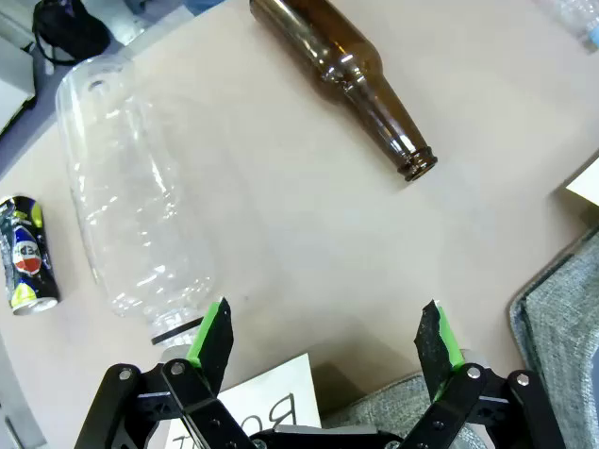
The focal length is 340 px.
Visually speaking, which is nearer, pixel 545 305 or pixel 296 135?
pixel 545 305

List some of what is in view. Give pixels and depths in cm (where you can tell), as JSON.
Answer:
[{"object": "brown glass bottle", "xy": [351, 74]}, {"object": "large clear plastic bottle", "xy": [129, 206]}, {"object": "dark can", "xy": [25, 253], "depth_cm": 24.7}]

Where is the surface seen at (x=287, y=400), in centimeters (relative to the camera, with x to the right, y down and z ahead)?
(-0.8, 11.0, 19.6)

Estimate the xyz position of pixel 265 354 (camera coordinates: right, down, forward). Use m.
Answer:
(-0.025, 0.097, 0.242)

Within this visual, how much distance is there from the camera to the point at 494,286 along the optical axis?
8.67 inches

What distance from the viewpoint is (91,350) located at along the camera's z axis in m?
0.266

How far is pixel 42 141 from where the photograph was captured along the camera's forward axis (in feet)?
0.987

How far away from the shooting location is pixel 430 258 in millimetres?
230

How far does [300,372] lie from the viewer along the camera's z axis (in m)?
0.211

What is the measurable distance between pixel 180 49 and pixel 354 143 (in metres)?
0.188

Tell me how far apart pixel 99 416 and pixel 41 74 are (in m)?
2.221

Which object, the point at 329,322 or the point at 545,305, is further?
the point at 329,322

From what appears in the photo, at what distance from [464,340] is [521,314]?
0.047 meters

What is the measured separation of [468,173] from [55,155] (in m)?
0.392

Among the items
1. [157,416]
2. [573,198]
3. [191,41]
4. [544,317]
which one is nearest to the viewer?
[157,416]

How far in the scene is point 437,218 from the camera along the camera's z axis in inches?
9.14

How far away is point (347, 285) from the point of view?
0.238m

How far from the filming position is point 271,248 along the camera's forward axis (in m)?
0.249
